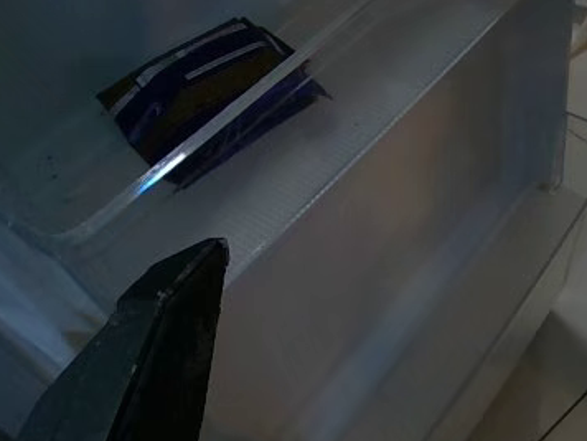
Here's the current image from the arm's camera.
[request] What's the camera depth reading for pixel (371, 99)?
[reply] 24.7 centimeters
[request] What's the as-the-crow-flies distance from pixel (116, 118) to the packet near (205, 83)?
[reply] 3.3 centimeters
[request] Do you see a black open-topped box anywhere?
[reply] no
